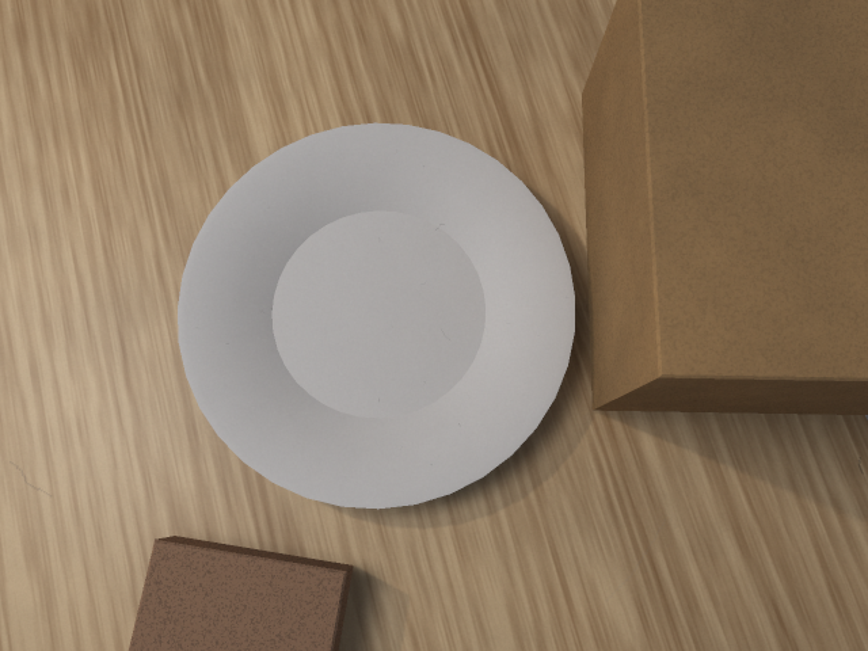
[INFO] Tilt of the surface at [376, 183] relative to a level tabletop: 26 deg
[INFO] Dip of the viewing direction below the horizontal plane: 77 deg
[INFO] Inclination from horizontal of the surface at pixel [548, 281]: 16 deg
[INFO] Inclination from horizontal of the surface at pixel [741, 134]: 0 deg
